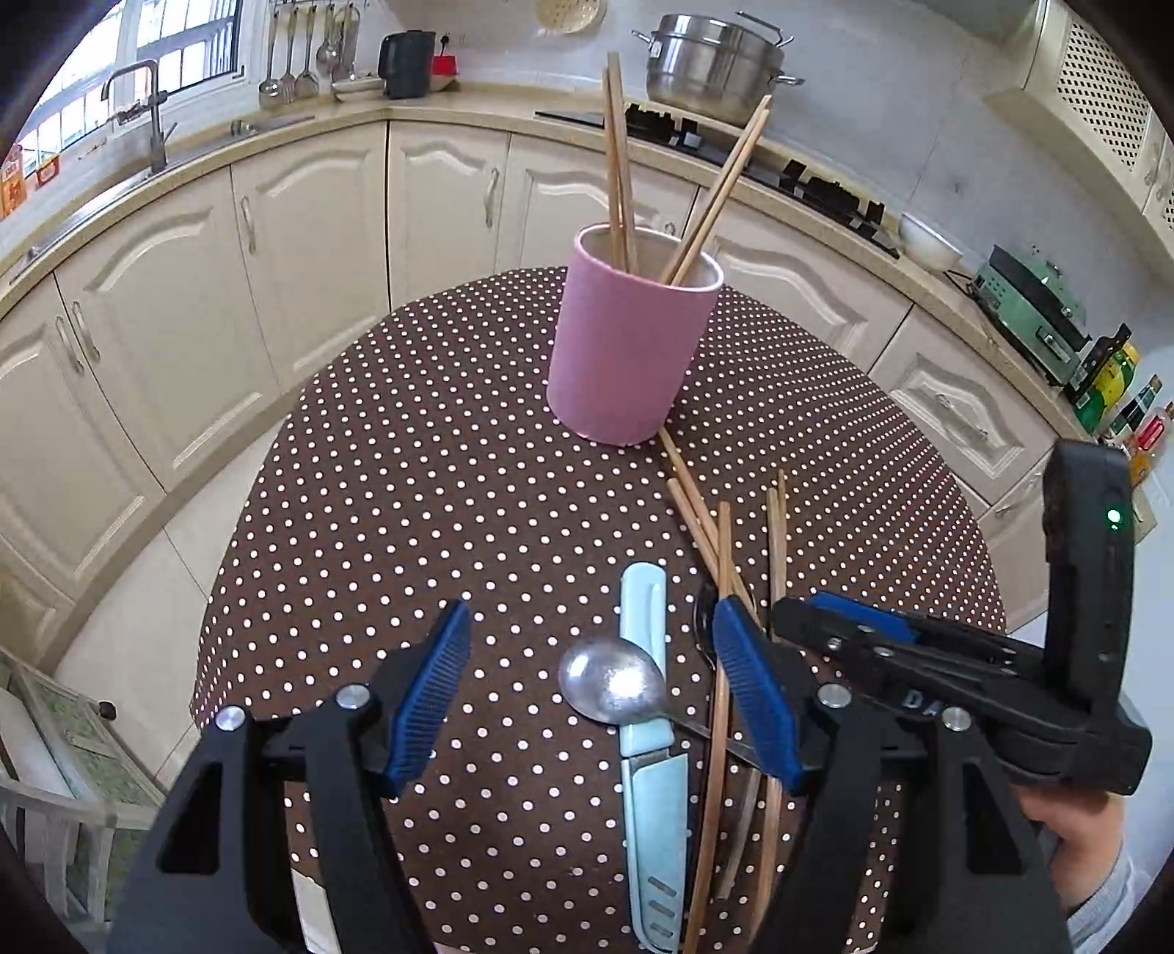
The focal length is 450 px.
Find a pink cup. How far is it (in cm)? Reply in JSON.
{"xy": [629, 332], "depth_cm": 21.2}
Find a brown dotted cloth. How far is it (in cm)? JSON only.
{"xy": [422, 478], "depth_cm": 23.2}
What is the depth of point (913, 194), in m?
0.761
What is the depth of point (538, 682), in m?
0.183
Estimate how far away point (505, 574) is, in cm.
21.1
